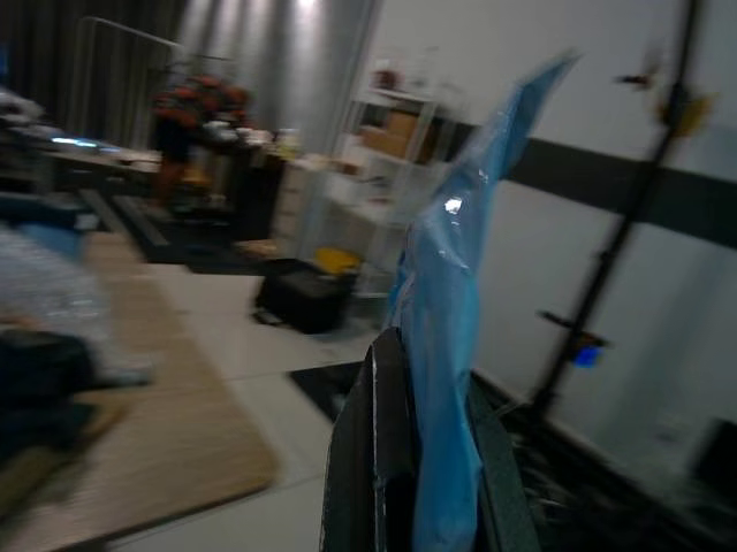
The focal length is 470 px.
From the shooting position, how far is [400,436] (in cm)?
7.2

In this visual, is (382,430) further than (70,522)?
No

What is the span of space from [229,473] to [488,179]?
0.355 m

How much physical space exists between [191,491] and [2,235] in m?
0.334

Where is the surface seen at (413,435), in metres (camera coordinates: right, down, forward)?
(0.007, 0.026, 0.072)

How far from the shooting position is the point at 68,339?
1.288 ft

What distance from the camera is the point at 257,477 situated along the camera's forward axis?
1.224 ft

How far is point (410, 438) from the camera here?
0.072 meters

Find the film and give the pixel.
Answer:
(451, 345)

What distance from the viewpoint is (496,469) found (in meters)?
0.069

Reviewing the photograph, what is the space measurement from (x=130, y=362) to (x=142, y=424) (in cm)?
8.3

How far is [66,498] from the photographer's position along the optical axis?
31.2 centimetres

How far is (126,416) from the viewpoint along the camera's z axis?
387 millimetres

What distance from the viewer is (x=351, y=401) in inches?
3.18

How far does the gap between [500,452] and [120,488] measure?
13.68 inches

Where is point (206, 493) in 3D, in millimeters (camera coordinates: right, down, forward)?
(-121, 166, 345)
